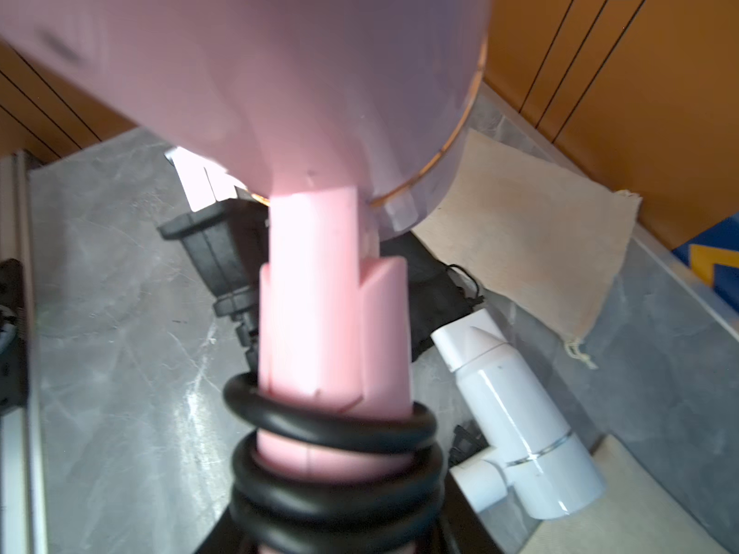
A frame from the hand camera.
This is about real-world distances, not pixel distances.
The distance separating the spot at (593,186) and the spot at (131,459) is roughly 62 cm.
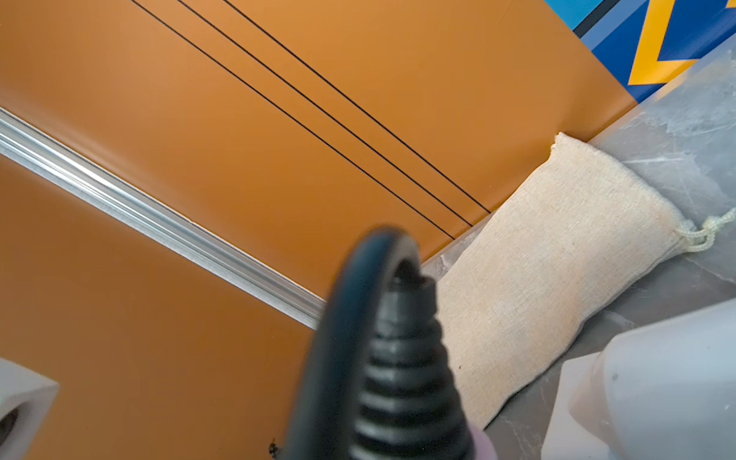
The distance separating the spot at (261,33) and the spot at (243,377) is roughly 50 cm.
